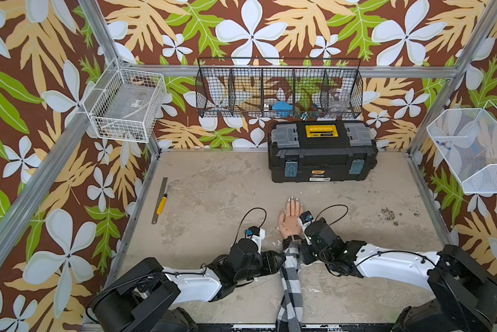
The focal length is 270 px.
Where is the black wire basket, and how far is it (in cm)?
(263, 87), 99.3 cm
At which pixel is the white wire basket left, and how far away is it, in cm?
(121, 104), 86.9 cm
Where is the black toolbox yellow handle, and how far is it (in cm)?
(298, 150), 98.5 cm
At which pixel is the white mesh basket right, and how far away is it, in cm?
(486, 153), 83.5 cm
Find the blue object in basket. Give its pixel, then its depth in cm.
(280, 107), 96.1 cm
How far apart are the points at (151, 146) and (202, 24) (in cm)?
60.4
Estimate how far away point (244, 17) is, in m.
0.825
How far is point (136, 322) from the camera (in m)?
0.427
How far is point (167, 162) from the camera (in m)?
1.199
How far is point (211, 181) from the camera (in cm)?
112.6
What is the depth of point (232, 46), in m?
0.895
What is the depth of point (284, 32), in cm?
86.4
